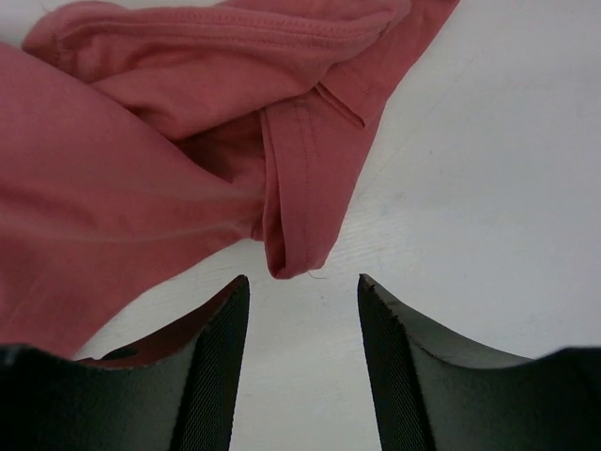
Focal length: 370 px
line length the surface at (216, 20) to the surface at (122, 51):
46 mm.
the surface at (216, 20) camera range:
151 mm.
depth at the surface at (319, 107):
187 mm.
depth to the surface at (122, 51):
161 mm.
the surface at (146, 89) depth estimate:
159 mm.
